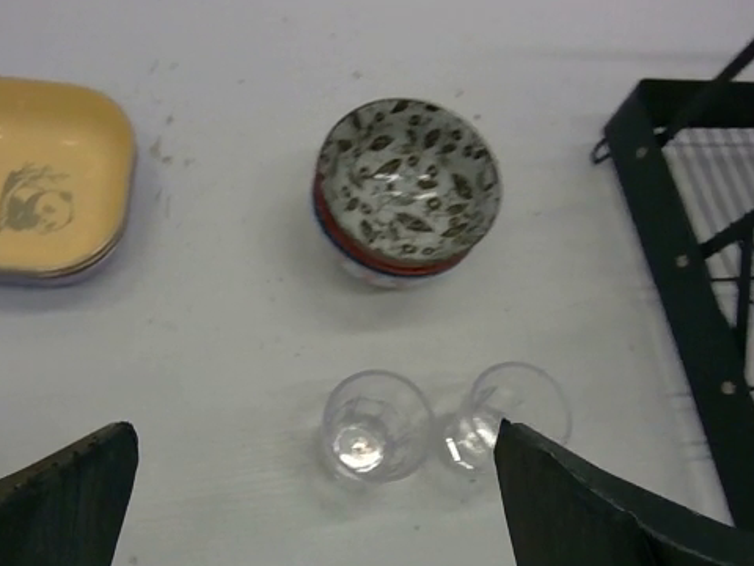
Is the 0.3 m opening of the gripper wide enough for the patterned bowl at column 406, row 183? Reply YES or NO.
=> YES
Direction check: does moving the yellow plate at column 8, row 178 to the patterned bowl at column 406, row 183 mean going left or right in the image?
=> right
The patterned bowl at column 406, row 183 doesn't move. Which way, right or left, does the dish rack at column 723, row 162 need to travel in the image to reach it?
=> left
